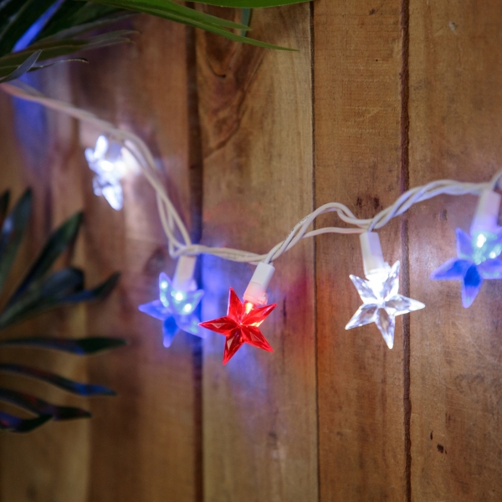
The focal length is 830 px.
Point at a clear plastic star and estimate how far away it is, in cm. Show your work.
Location: (381, 302)
Endpoints: (387, 266), (389, 348)
Size in the image = √((389 − 387)² + (348 − 266)²) = 82 px
Actual size ≈ 4.1 cm
Depth = focal length × actual size / size in the image = 830 × 4.1 / 82 = 41.5 cm
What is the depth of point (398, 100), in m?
0.452
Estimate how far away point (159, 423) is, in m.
0.582
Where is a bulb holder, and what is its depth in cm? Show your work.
Location: (371, 253)
Endpoints: (367, 232), (376, 272)
Size in the image = √((376 − 367)² + (272 − 232)²) = 41 px
Actual size ≈ 2.1 cm
Depth = focal length × actual size / size in the image = 830 × 2.1 / 41 = 42.5 cm
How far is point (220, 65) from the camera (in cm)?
51.7
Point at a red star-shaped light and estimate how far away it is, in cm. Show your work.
Location: (241, 325)
Endpoints: (224, 335), (276, 304)
Size in the image = √((276 − 224)² + (335 − 304)²) = 61 px
Actual size ≈ 3.1 cm
Depth = focal length × actual size / size in the image = 830 × 3.1 / 61 = 42.2 cm
